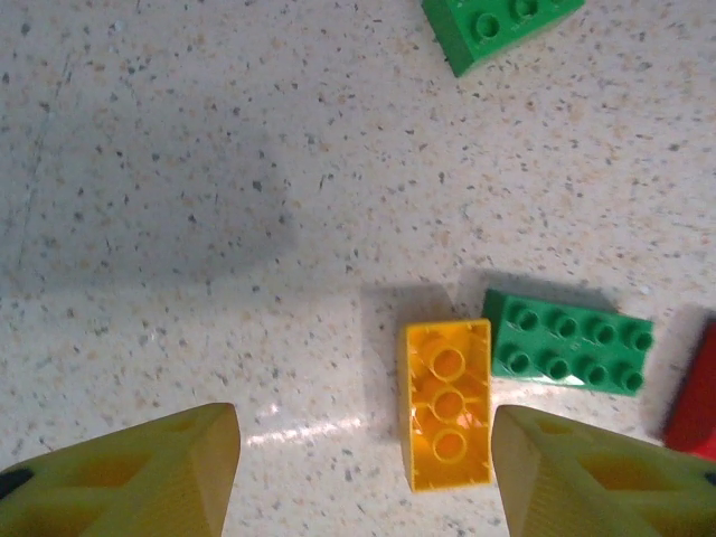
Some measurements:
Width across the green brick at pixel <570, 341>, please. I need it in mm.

That'd be about 30 millimetres.

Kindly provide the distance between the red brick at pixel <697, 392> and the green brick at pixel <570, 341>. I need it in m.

Around 0.07 metres, point to point.

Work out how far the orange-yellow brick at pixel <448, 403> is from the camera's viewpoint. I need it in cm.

Looks like 16 centimetres.

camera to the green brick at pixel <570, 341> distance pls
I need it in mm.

Looks like 168 millimetres.

